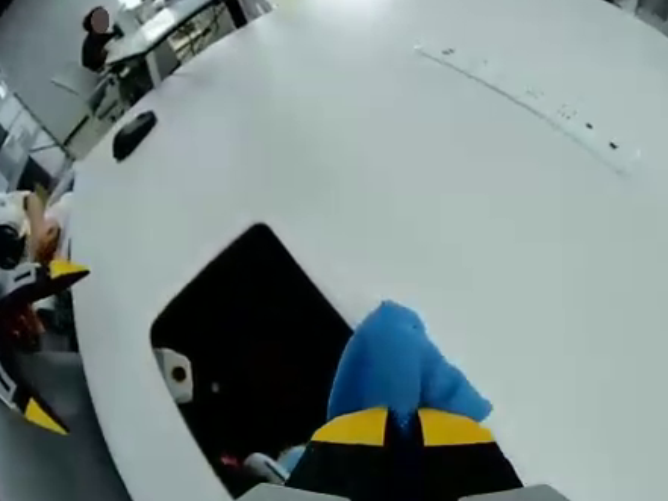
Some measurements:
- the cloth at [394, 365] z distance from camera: 11.5 cm
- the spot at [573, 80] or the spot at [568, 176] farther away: The spot at [573, 80]
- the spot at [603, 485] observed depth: 11.3 cm
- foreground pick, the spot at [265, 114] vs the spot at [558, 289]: The spot at [558, 289]
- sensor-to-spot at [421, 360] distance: 11.5 cm
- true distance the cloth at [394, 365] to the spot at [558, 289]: 15.6 cm
